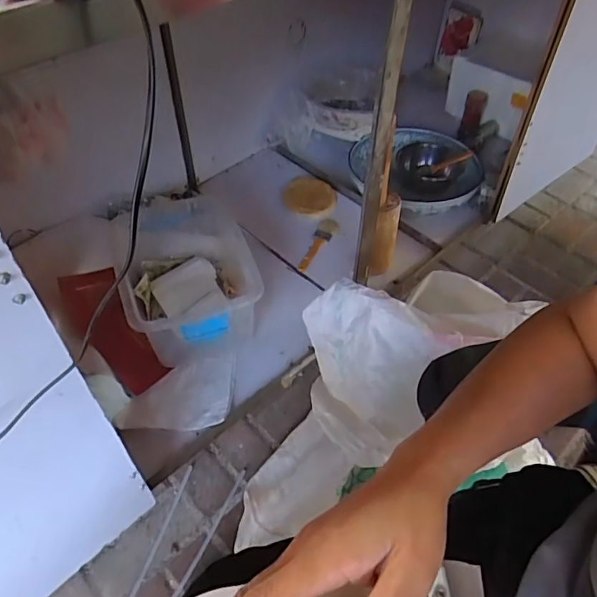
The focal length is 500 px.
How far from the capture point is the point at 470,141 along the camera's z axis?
1.324m

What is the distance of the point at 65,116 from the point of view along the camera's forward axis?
2.906 feet

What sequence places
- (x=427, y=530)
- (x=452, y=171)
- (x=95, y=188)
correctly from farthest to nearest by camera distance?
(x=452, y=171) → (x=95, y=188) → (x=427, y=530)

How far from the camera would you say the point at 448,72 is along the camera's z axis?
140.9 centimetres

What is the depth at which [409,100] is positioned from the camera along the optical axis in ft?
4.562

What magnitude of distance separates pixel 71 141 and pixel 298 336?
57.7 centimetres

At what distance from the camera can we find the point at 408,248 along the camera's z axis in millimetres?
1131

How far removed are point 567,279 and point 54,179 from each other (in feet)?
3.769

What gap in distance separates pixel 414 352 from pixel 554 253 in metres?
0.715

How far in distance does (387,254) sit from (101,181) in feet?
2.099

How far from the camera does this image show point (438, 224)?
122.3 cm

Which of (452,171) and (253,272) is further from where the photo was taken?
(452,171)

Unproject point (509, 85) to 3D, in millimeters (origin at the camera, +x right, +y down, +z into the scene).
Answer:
(513, -517, 1210)

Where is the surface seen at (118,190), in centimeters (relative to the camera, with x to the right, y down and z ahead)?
(-39.9, -24.1, 110.5)

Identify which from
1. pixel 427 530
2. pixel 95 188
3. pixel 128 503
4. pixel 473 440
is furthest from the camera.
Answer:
pixel 95 188

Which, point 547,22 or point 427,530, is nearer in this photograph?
point 427,530

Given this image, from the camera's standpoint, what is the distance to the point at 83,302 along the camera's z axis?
38.33 inches

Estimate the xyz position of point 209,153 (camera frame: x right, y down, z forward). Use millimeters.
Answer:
(-234, -381, 1307)

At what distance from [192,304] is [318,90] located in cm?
61.4

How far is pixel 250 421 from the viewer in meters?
1.050

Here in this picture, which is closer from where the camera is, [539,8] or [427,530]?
[427,530]

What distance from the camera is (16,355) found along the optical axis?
1.450ft

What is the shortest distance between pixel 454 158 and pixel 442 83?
0.303 m
